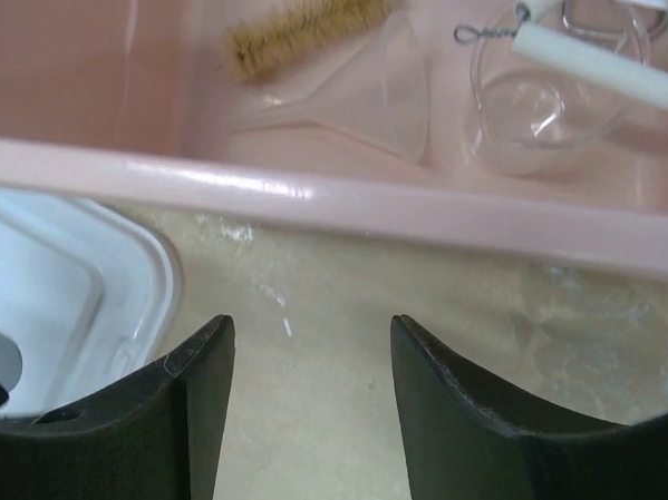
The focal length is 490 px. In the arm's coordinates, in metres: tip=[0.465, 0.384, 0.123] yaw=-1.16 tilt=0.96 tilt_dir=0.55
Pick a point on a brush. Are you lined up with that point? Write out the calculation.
Brush: at (270, 41)
Spot straight below the gripper: (353, 314)
Offset right in the image ≈ -0.039 m
Offset up in the image ≈ 0.139 m
Image right, in the arm's axes = (cos(yaw), sin(yaw)) = (cos(-1.16), sin(-1.16)) = (0.399, -0.917)
Image up, in the arm's axes = (-sin(yaw), cos(yaw)) = (0.917, 0.399)
Move = offset right · image right + offset up · image up = -0.039 · (0.399, -0.917) + 0.139 · (0.917, 0.399) = (0.112, 0.091) m
Target = tip + move = (0.465, 0.384) + (0.112, 0.091) = (0.577, 0.475) m
Length of the move = √(0.112² + 0.091²) = 0.144 m
Lined up (within 0.02 m)? 0.144 ≥ 0.02, so no
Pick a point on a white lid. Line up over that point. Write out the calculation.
White lid: at (63, 275)
Spot straight below the gripper: (353, 314)
Offset right in the image ≈ -0.169 m
Offset up in the image ≈ 0.022 m
Image right, in the arm's axes = (cos(yaw), sin(yaw)) = (cos(-1.16), sin(-1.16)) = (0.399, -0.917)
Image up, in the arm's axes = (-sin(yaw), cos(yaw)) = (0.917, 0.399)
Move = offset right · image right + offset up · image up = -0.169 · (0.399, -0.917) + 0.022 · (0.917, 0.399) = (-0.047, 0.164) m
Target = tip + move = (0.465, 0.384) + (-0.047, 0.164) = (0.418, 0.548) m
Length of the move = √((-0.047)² + 0.164²) = 0.171 m
Lined up before the move (within 0.02 m)? 0.171 ≥ 0.02, so no
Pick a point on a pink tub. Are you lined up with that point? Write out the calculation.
Pink tub: at (69, 97)
Spot straight below the gripper: (353, 314)
Offset right in the image ≈ -0.108 m
Offset up in the image ≈ 0.093 m
Image right, in the arm's axes = (cos(yaw), sin(yaw)) = (cos(-1.16), sin(-1.16)) = (0.399, -0.917)
Image up, in the arm's axes = (-sin(yaw), cos(yaw)) = (0.917, 0.399)
Move = offset right · image right + offset up · image up = -0.108 · (0.399, -0.917) + 0.093 · (0.917, 0.399) = (0.042, 0.136) m
Target = tip + move = (0.465, 0.384) + (0.042, 0.136) = (0.507, 0.520) m
Length of the move = √(0.042² + 0.136²) = 0.142 m
Lined up (within 0.02 m)? 0.142 ≥ 0.02, so no
